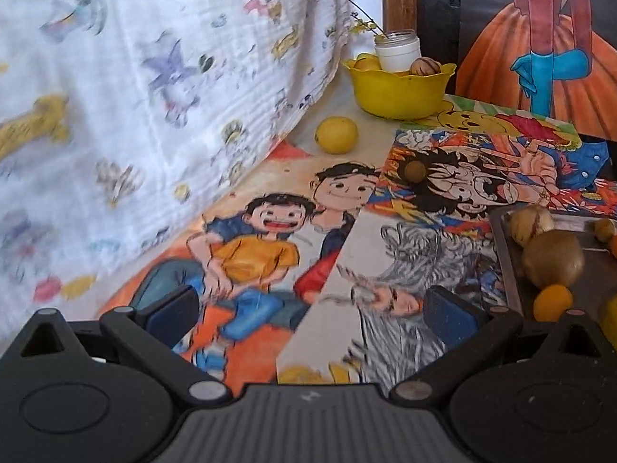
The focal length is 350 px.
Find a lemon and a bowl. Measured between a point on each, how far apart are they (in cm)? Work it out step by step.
Lemon: pixel (335, 135), depth ≈ 48.4 cm
Bowl: pixel (385, 95), depth ≈ 57.9 cm
Gap across the image ≈ 13.1 cm
Depth gap = 57.9 − 48.4 = 9.5 cm
Straight-line distance = √(gap across the image² + depth gap²) = √(13.1² + 9.5²) = 16.2 cm
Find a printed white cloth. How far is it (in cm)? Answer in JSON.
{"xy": [130, 34], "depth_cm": 19.1}
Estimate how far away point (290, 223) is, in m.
0.36
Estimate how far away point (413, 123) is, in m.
0.62
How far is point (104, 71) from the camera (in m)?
0.18
